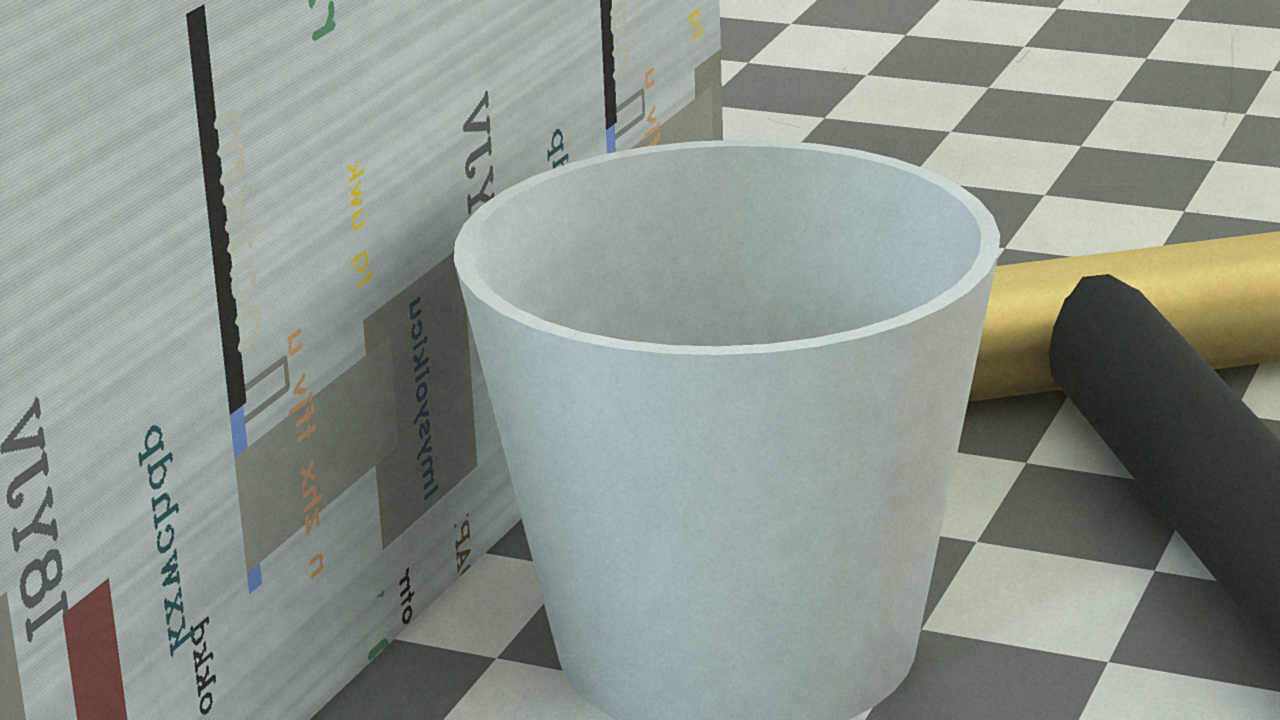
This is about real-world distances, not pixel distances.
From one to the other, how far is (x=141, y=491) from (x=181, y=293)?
0.030m

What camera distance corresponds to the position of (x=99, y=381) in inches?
16.50

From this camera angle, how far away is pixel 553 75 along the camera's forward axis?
0.534 meters

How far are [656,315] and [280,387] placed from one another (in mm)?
82

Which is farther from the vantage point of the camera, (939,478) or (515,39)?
(515,39)

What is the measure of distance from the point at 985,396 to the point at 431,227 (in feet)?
0.451

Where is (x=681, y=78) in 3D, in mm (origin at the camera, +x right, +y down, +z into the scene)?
(8, -57, 586)

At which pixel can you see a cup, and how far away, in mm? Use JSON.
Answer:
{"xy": [739, 458], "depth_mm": 447}

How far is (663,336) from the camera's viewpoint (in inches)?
20.48

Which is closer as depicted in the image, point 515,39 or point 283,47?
point 283,47

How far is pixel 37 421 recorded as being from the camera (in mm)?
407

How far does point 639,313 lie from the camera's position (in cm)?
51.7

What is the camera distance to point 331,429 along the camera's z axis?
0.481 metres

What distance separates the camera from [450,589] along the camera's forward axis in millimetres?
530

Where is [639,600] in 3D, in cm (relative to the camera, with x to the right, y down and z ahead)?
(0.0, 3.9, 46.8)

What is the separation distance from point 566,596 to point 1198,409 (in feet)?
0.415

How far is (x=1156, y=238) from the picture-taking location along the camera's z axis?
66.3cm

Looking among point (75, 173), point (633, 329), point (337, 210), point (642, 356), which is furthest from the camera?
point (633, 329)
